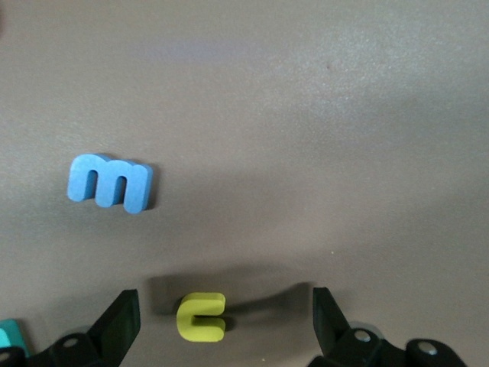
| left or right the small blue letter at (x=87, y=166) | Left |
| the small blue letter at (x=87, y=166) camera distance | 5.5 inches |
